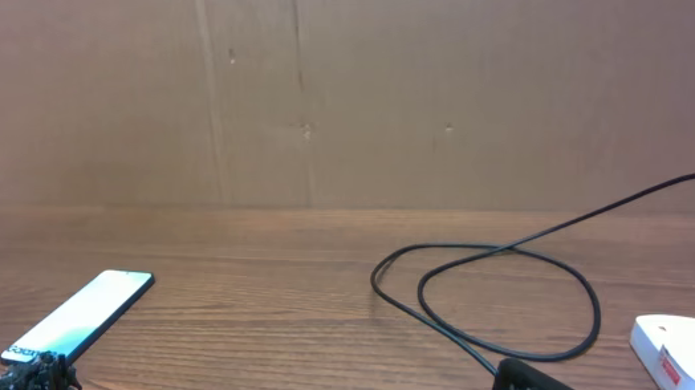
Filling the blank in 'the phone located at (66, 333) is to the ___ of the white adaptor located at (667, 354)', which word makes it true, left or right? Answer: Left
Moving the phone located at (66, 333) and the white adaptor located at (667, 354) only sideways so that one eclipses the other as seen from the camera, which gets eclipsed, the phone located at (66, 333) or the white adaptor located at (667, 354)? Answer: The phone
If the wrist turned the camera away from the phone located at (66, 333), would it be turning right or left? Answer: Right
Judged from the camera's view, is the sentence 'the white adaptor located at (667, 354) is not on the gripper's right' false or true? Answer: False
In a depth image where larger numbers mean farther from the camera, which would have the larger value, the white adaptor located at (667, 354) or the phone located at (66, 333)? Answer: The phone
